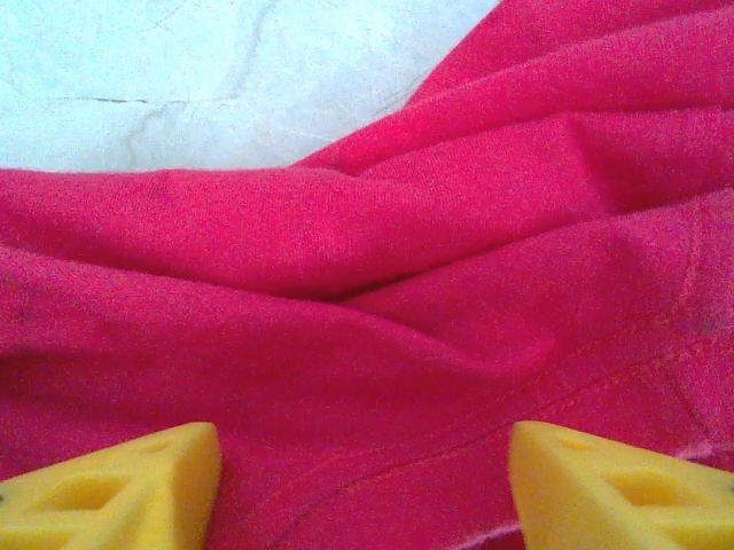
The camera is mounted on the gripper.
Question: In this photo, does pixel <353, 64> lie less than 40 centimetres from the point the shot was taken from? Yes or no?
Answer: yes

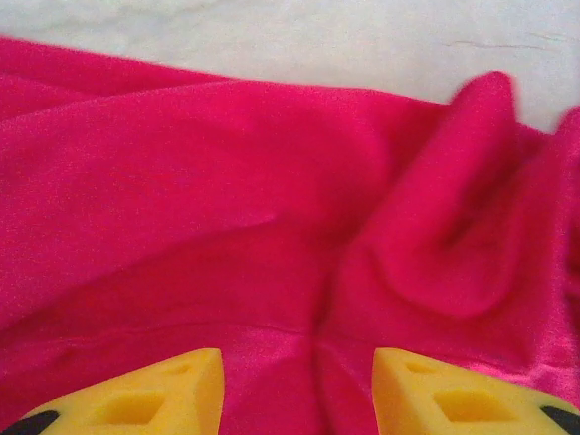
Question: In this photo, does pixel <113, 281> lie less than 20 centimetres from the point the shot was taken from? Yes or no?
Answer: yes

